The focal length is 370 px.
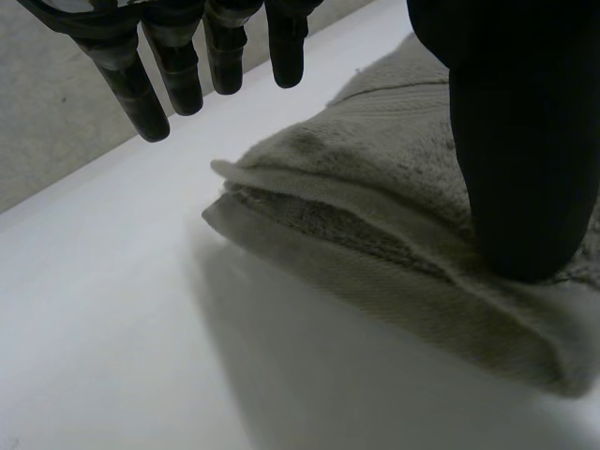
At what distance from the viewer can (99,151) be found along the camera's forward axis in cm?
61.3

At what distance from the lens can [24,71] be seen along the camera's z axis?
0.532 metres

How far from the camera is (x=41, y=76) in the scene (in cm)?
54.2

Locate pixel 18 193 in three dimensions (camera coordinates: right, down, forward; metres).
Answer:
(-0.454, -0.056, 0.586)

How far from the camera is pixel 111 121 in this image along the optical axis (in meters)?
0.604

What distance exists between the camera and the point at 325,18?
0.706m

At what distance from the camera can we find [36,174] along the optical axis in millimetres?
587

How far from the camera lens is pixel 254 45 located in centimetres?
66.2

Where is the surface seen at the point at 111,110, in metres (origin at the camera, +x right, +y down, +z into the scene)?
(-0.311, -0.193, 0.598)

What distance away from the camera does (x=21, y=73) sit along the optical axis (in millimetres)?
531

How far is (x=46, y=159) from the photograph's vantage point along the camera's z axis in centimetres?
58.5

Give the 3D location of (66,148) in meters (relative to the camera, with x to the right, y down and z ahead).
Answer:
(-0.380, -0.129, 0.591)
